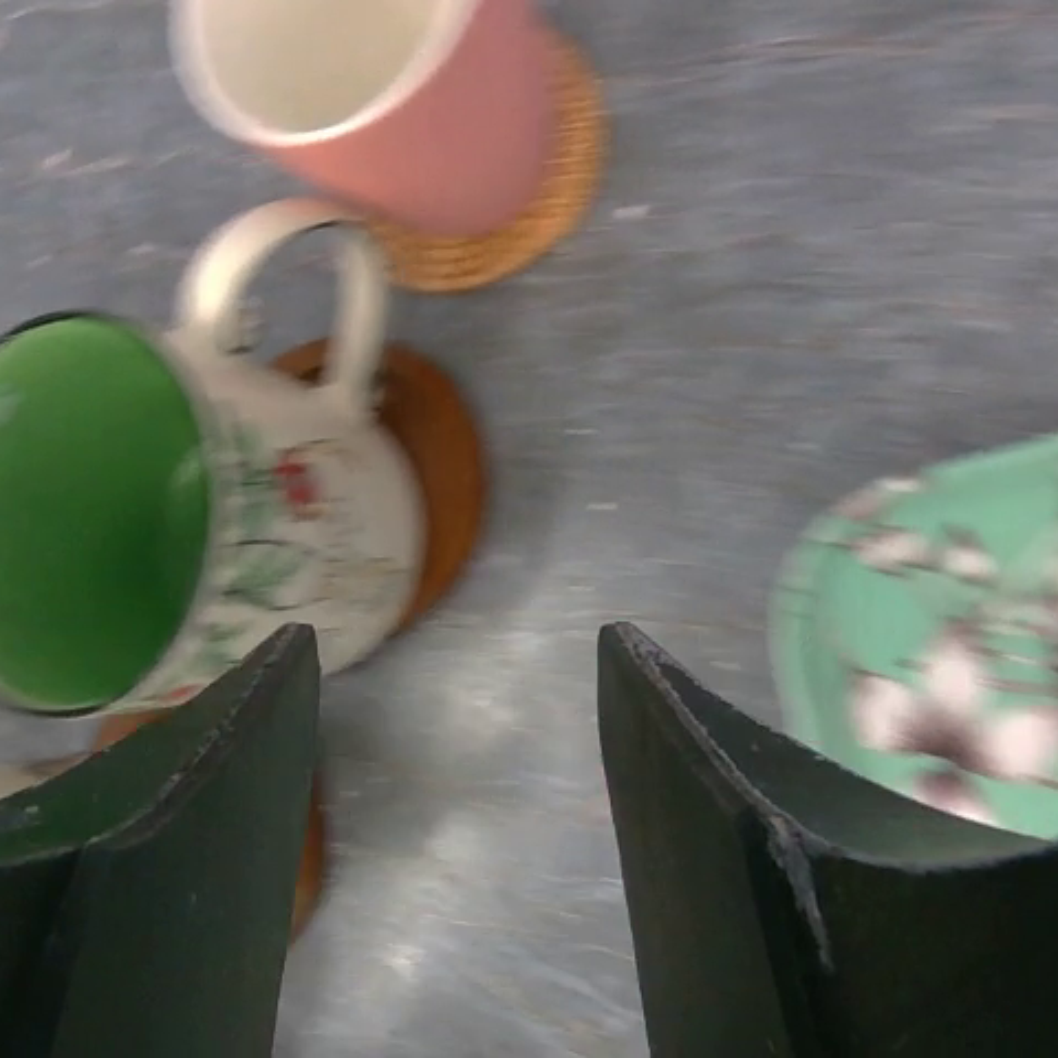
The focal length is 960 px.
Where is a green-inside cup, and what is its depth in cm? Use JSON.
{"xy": [65, 494], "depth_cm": 28.0}
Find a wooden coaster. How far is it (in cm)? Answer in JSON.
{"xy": [441, 263], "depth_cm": 32.9}
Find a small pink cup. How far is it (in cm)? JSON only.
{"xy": [391, 109], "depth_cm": 22.1}
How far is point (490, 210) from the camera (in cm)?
29.4
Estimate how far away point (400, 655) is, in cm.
33.1
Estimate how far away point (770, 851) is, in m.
0.066
